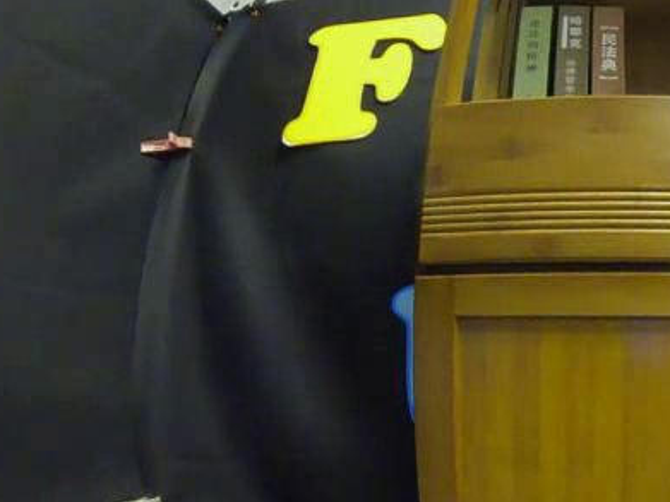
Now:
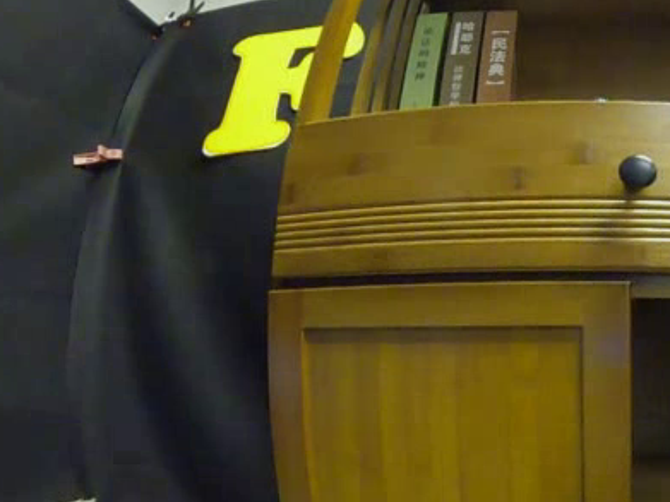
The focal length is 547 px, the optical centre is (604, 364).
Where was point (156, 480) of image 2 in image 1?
[228, 479]
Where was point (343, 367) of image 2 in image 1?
[499, 357]
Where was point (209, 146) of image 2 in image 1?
[290, 136]
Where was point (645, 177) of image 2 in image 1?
out of view
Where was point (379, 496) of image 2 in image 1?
[533, 491]
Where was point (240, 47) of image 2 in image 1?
[317, 37]
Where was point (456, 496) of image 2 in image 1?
[618, 489]
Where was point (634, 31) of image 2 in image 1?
out of view
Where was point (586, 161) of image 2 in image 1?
out of view
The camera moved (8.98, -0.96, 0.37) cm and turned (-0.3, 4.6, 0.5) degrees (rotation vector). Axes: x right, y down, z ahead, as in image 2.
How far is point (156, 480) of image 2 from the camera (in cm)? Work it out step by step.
Match in image 1: (228, 479)
Lens distortion: too large to triangulate
Depth ~ 73.5 cm
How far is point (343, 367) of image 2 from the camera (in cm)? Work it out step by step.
Match in image 1: (499, 357)
Lens distortion: too large to triangulate
Depth ~ 37.7 cm
